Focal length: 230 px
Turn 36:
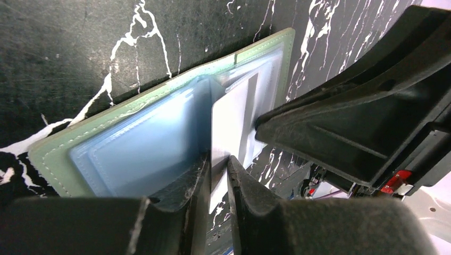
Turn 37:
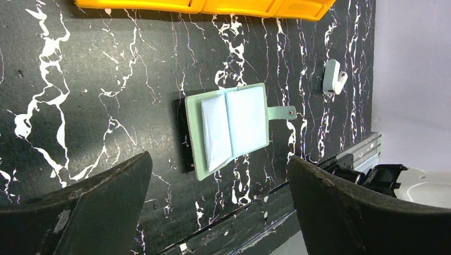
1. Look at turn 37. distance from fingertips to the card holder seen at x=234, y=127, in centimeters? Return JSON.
{"value_cm": 18.5}
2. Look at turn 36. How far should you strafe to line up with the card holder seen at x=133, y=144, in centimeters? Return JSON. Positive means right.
{"right_cm": -4.1}
